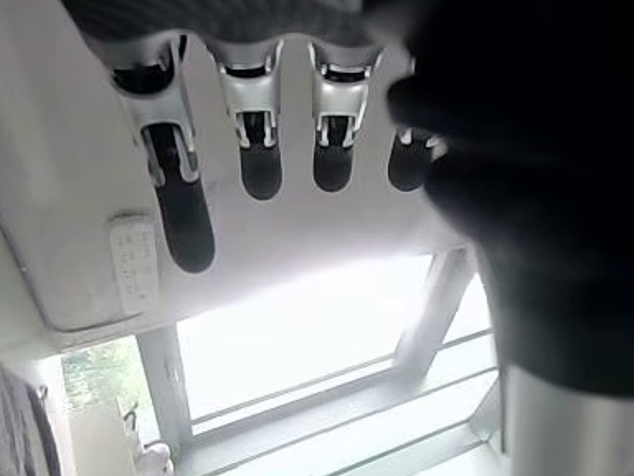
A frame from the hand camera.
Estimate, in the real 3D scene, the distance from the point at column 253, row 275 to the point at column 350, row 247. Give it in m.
Around 0.231 meters.
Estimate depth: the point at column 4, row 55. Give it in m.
Around 0.670 meters.
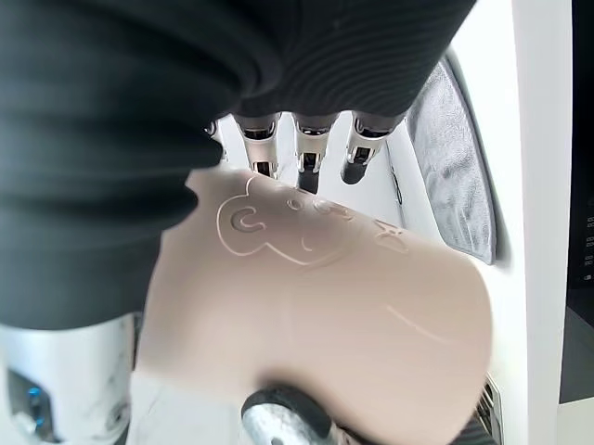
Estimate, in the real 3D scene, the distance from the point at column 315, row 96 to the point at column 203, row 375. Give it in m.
Around 0.095 meters.
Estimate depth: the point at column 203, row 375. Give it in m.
Around 0.101 meters.
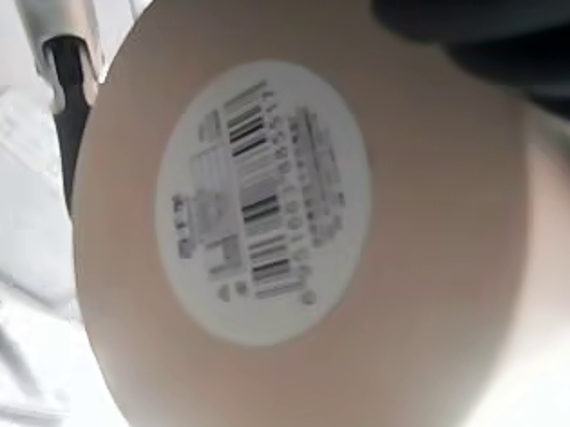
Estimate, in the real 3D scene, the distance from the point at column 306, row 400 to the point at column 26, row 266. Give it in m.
Around 0.818 meters.
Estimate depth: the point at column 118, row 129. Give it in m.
Around 0.100 meters.
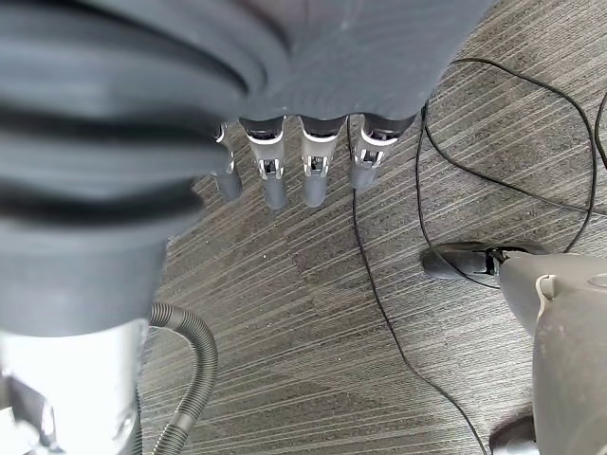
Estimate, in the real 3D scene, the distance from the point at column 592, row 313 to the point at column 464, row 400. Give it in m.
Around 0.449 meters.
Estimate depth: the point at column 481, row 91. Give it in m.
Around 0.510 meters.
